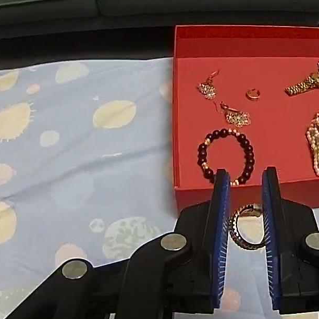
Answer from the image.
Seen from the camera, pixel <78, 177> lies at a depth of 12.1 in.
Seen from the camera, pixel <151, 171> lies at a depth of 12.0 in.
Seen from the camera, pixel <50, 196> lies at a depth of 11.7 in.
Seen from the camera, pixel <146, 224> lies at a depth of 10.7 in.
